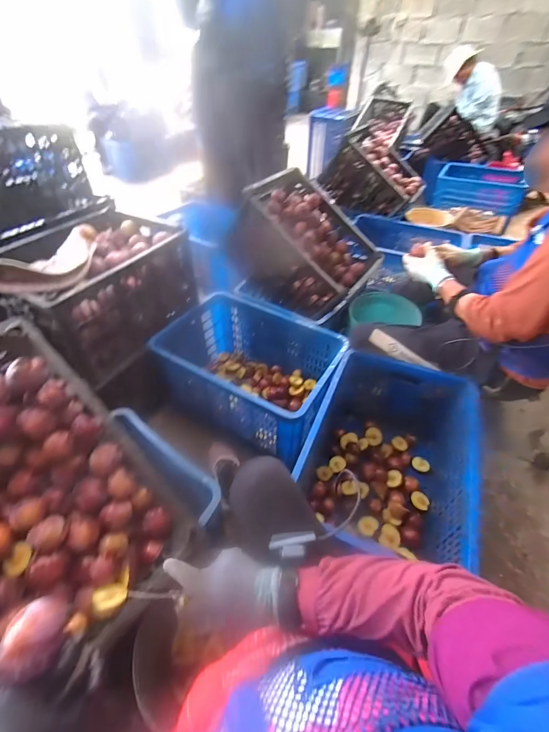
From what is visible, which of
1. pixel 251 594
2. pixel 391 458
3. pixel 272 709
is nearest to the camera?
pixel 272 709

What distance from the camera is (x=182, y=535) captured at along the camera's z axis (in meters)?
0.575

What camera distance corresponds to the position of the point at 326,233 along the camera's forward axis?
1.246 metres

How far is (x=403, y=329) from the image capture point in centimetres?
95.3

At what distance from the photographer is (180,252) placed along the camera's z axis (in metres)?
1.002

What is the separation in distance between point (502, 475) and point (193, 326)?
115.8cm

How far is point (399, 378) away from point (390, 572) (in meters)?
0.779

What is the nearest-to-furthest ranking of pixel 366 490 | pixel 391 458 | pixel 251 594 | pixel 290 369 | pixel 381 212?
pixel 251 594 → pixel 366 490 → pixel 391 458 → pixel 290 369 → pixel 381 212

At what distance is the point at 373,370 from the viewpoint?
110.3 cm

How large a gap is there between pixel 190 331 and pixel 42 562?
829 millimetres

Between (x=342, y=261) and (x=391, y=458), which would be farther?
(x=342, y=261)

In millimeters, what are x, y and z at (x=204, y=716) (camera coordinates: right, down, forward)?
(-78, 389, 357)

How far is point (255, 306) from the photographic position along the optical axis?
1.195m

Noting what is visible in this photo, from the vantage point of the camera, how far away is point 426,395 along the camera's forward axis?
1036 millimetres

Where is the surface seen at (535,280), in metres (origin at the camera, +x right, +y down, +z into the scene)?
(0.572, -0.187, 0.706)

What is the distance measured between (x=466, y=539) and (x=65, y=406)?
80.1 centimetres

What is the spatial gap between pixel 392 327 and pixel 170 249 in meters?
0.708

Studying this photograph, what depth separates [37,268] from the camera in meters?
0.849

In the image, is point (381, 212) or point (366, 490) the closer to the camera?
point (366, 490)

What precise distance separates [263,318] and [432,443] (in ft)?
2.395

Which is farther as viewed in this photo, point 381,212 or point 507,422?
point 381,212

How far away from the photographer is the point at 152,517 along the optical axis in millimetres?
619

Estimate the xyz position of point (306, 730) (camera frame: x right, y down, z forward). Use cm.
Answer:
(2.4, 27.3, 24.1)
